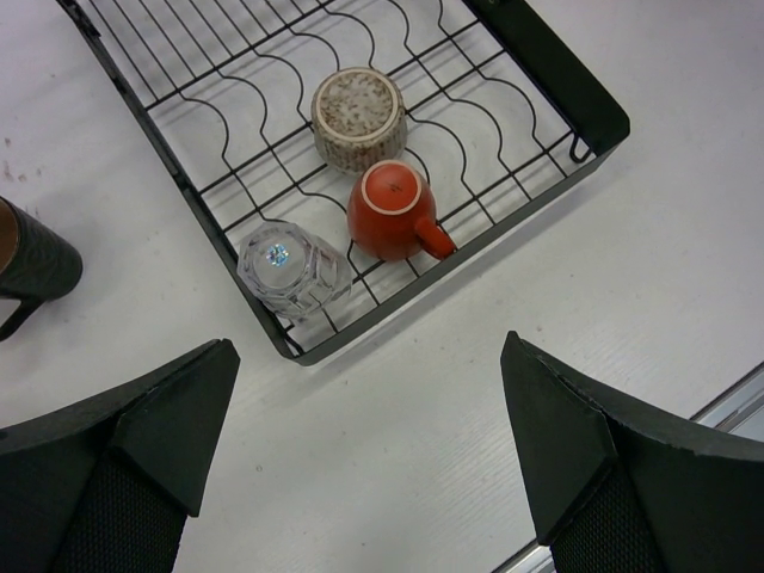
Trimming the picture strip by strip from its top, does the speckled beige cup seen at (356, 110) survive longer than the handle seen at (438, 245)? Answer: no
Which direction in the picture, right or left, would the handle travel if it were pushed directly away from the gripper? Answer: right
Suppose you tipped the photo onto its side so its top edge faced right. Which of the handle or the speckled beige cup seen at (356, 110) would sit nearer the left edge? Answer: the handle
